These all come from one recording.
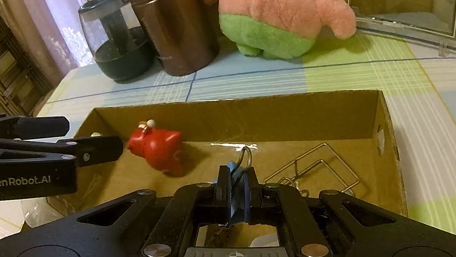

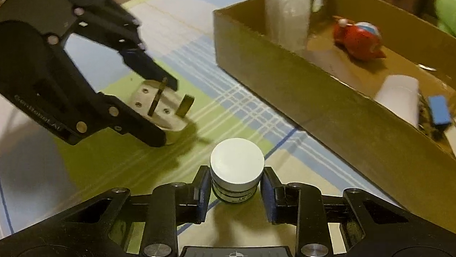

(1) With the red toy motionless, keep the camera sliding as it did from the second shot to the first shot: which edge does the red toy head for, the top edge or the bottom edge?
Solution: the bottom edge
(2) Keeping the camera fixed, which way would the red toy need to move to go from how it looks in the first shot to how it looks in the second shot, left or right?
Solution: right
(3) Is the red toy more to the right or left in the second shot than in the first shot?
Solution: right
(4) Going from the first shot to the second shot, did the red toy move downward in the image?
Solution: no
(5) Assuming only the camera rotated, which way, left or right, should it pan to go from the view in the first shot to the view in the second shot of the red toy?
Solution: left
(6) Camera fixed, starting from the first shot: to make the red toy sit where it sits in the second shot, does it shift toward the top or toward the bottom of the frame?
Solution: toward the top
